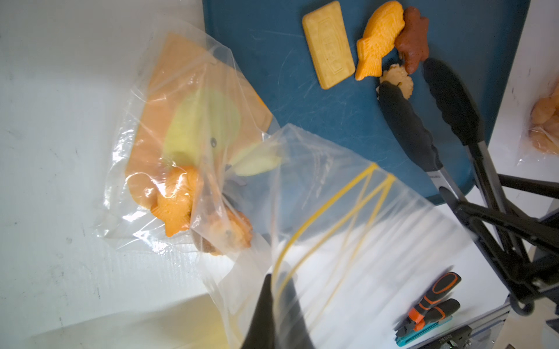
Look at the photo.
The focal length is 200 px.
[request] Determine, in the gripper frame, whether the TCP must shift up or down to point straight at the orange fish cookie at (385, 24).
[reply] In the end effector's frame, pointing straight at the orange fish cookie at (385, 24) requires the gripper to move up.
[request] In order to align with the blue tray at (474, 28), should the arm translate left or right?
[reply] For the blue tray at (474, 28), it's right.
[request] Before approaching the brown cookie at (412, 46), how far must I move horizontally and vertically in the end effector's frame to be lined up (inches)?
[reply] The alignment correction needed for the brown cookie at (412, 46) in the gripper's own frame is 5.1 inches right and 4.2 inches up.
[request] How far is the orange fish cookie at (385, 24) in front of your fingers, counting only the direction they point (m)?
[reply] 0.150 metres or so.
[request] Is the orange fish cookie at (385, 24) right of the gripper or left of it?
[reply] Right.
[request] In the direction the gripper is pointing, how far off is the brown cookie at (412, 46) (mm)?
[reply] 156 millimetres.
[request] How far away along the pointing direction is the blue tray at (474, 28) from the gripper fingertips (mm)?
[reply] Approx. 210 millimetres.
